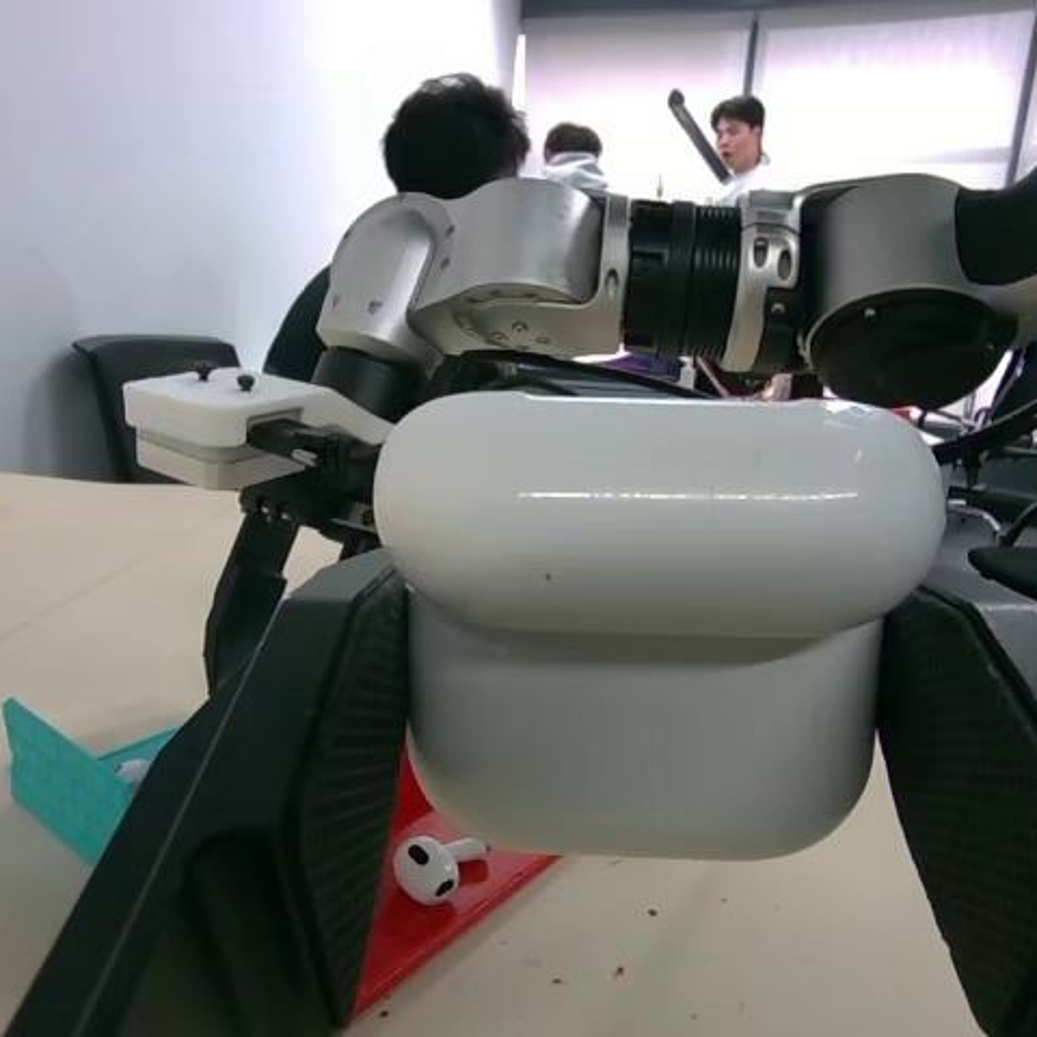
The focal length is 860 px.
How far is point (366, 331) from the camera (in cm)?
28.9
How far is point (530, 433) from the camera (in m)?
0.079
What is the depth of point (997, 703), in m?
0.068
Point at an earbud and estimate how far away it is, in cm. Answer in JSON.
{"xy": [424, 865], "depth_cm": 23.9}
